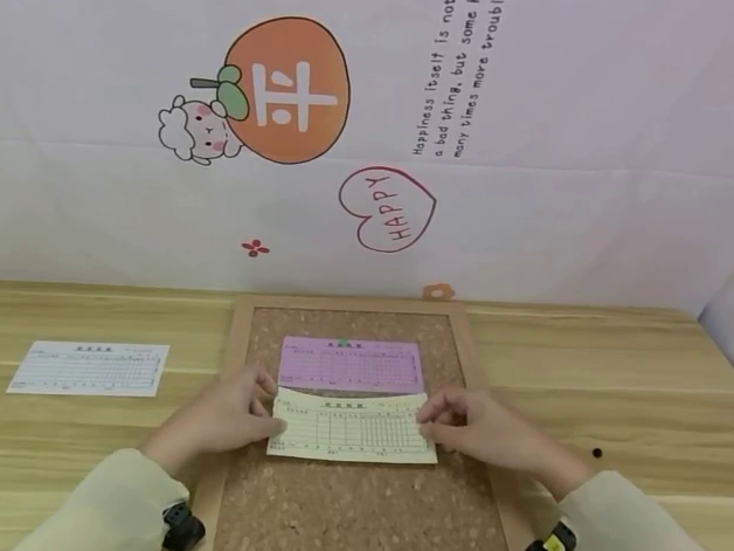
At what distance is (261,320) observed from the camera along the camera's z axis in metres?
0.691

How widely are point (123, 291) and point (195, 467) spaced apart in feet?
1.090

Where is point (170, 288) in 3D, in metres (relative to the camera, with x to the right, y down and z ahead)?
(-0.270, 0.020, 0.741)

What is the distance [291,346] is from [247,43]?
36.5 centimetres

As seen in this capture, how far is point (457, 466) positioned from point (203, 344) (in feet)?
1.081

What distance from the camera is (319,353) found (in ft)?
2.139

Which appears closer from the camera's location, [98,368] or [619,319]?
[98,368]

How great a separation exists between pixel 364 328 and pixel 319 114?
0.293 metres

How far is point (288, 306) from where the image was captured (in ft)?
2.357

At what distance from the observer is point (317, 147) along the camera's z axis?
580 mm

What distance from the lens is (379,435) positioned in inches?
21.88

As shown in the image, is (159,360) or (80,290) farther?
(80,290)

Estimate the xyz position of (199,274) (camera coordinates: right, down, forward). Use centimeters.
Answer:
(-22.2, -0.1, 72.1)

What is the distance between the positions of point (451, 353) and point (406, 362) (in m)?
0.058

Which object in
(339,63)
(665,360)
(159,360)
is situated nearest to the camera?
(339,63)

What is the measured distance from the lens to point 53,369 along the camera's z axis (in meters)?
0.602

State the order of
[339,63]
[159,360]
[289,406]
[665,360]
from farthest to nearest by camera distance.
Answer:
[665,360] → [159,360] → [289,406] → [339,63]

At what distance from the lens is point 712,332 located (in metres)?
0.792

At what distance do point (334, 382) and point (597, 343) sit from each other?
34.6 centimetres

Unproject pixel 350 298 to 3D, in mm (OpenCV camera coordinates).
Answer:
(-23, 34, 744)

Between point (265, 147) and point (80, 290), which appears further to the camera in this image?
point (80, 290)

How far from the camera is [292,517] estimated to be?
1.589 feet

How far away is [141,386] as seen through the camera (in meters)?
0.597
